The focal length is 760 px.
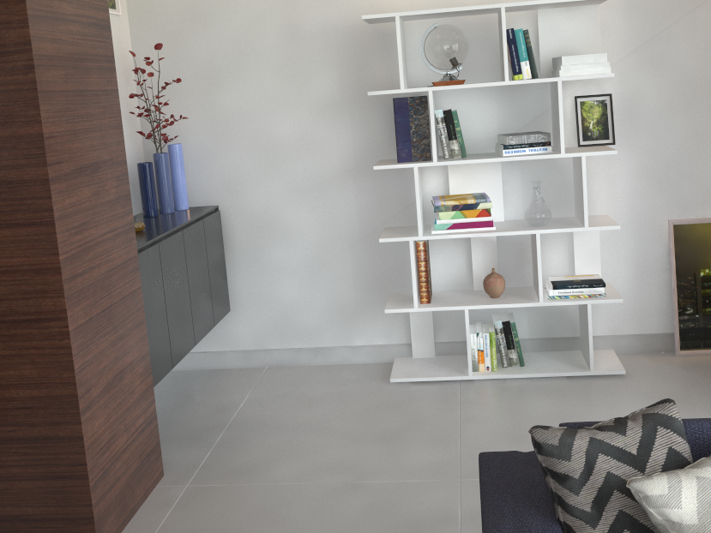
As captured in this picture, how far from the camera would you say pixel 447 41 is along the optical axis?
3435 millimetres

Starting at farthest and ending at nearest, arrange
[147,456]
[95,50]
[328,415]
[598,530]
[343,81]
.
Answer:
[343,81], [328,415], [147,456], [95,50], [598,530]

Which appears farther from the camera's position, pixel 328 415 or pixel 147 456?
pixel 328 415

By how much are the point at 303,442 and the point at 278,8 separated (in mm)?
2132

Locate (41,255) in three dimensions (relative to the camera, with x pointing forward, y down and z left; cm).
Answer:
(242, -4, 98)

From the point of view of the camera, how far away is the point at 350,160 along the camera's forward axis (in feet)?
12.9

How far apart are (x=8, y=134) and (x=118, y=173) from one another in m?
0.52

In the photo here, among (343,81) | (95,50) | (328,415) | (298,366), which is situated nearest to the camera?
(95,50)

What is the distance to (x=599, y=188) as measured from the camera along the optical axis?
381cm

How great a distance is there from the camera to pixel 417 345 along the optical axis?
410cm

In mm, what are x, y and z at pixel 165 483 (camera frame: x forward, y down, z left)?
(3115, 844, 740)

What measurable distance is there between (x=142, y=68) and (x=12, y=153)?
59.1 inches

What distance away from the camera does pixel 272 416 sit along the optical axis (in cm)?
363

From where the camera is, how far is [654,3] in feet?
11.7

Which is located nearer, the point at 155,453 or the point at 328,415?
the point at 155,453

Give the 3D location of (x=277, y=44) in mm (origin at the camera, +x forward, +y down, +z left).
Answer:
(3851, -1148, 407)

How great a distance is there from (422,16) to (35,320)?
7.20 feet

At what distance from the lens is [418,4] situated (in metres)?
3.71

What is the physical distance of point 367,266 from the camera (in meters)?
4.07

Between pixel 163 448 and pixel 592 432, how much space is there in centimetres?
220

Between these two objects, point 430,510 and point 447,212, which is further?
point 447,212

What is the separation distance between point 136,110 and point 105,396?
6.07 feet

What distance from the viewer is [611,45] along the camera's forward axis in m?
3.63
